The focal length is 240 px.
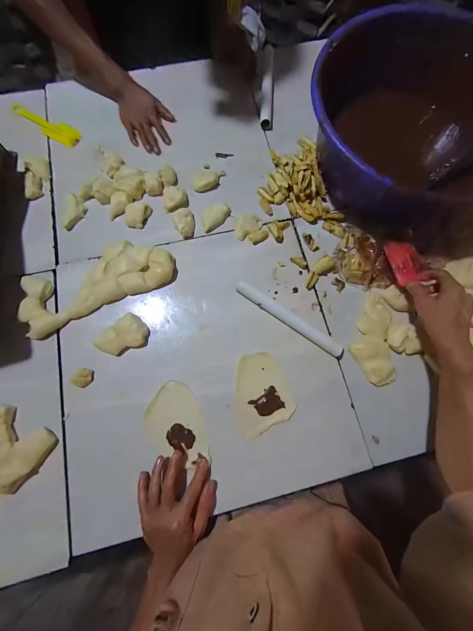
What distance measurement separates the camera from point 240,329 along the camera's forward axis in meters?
0.45

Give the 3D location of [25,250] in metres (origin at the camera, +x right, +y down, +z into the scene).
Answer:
(-0.427, -0.132, 0.479)

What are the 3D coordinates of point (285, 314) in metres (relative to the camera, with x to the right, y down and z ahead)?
(0.096, -0.001, 0.459)

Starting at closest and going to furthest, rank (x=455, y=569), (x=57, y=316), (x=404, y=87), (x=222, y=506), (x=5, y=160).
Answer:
(x=455, y=569) < (x=222, y=506) < (x=57, y=316) < (x=5, y=160) < (x=404, y=87)

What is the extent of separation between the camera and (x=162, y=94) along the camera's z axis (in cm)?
54.8

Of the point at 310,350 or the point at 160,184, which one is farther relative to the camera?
the point at 160,184

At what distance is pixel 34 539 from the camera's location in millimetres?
429

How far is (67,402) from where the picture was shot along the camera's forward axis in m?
0.40

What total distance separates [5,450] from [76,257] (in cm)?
34.8

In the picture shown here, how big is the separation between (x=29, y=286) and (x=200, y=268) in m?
0.31

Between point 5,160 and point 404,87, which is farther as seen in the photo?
point 404,87

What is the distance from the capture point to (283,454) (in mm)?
410

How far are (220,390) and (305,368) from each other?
0.535 ft

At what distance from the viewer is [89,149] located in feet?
1.82

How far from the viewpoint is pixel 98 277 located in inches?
17.76

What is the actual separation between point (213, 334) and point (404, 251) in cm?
39.1

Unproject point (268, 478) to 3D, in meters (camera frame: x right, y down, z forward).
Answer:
(0.055, 0.275, 0.400)

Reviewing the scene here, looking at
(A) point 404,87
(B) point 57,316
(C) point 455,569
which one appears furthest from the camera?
(A) point 404,87

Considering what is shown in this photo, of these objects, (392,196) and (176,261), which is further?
(392,196)

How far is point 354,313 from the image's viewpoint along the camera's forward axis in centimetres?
46.4

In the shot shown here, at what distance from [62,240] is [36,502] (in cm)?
49.9

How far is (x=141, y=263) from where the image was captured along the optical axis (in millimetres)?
462

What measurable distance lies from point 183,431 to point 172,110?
0.70m
